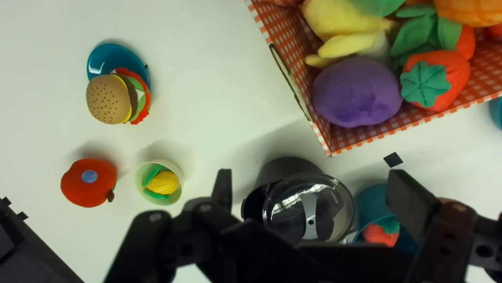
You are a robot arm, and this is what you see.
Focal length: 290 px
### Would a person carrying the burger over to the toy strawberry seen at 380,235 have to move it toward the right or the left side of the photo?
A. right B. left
A

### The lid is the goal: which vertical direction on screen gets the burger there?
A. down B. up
A

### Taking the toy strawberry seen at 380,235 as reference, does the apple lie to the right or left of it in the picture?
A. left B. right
A

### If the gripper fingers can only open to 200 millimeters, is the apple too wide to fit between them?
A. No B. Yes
A

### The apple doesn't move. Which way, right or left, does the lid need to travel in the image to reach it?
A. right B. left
B

